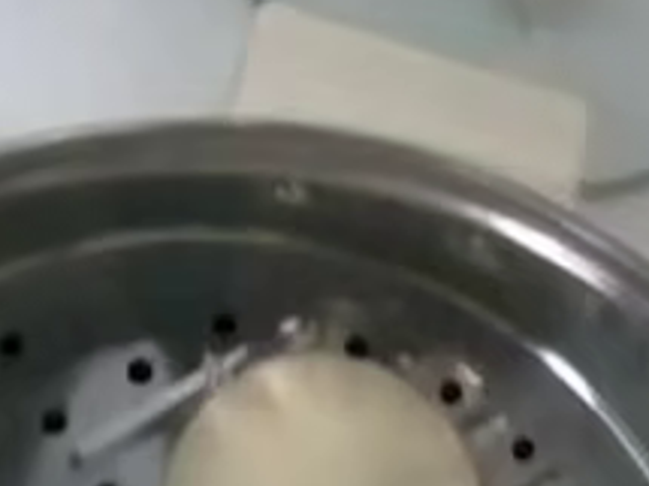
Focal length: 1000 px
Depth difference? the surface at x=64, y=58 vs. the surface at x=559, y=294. Approx. 18.7 cm.
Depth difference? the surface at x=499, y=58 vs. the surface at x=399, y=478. Approx. 22.6 cm.
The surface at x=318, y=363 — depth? Approx. 22.6 cm.
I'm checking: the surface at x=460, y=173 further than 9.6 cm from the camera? Yes.
